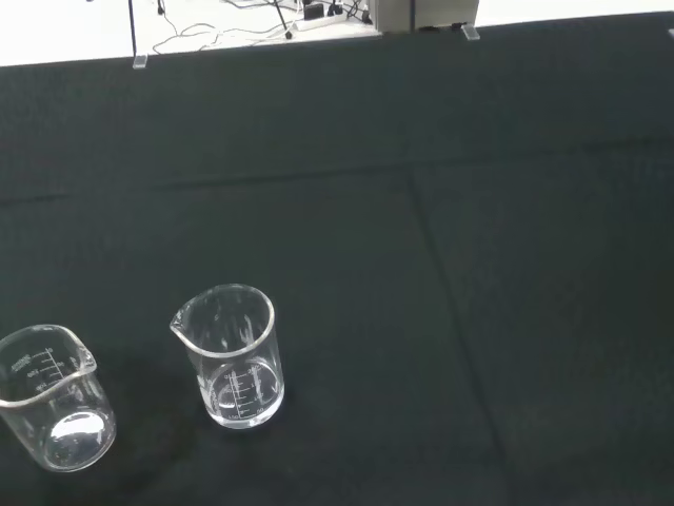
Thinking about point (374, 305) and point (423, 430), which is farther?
point (374, 305)

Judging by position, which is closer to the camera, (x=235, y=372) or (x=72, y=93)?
(x=235, y=372)

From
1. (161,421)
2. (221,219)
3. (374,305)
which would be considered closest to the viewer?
(161,421)

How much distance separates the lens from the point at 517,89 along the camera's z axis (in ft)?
2.817

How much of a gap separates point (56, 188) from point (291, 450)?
434mm

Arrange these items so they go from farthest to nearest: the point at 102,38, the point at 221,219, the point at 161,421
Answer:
the point at 102,38, the point at 221,219, the point at 161,421

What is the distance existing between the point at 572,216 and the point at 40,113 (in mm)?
671

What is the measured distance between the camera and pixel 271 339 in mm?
450

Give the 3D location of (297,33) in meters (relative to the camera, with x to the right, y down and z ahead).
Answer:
(-0.180, -0.938, 2.742)

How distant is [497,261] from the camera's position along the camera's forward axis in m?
0.623

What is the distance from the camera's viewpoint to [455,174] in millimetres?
728

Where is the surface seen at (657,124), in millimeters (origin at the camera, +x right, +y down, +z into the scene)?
(385, -157, 787)

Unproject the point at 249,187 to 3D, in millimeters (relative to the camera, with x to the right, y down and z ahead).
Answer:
(-102, -75, 720)

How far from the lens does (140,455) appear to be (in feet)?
1.585

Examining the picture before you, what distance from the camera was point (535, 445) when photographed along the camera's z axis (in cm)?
48.1

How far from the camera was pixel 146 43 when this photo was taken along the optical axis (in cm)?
266.7

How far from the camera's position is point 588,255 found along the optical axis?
24.64 inches

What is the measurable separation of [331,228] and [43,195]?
32.6cm

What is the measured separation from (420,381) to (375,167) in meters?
0.299

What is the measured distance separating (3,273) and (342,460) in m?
0.387

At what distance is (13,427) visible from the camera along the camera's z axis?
439 mm

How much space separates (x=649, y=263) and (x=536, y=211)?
0.390ft

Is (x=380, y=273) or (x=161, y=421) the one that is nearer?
(x=161, y=421)
